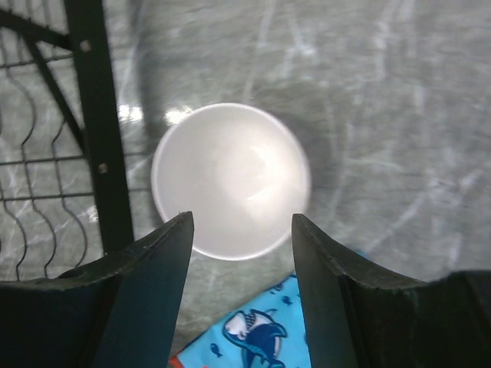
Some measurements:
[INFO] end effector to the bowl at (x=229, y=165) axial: 0.110 m.
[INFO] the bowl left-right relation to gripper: Left.
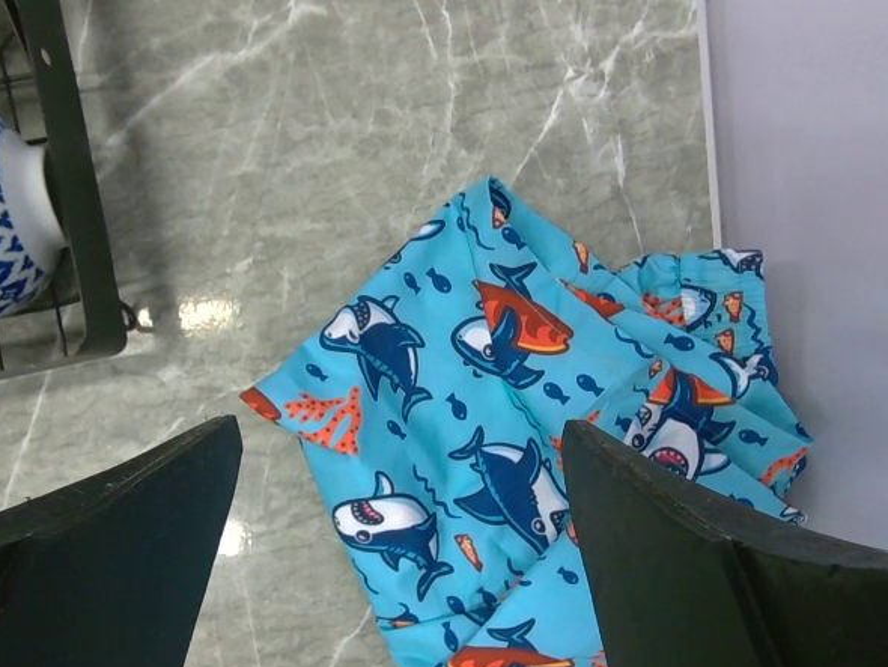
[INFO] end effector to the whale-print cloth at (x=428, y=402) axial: 0.125 m.
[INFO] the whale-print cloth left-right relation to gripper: Right.
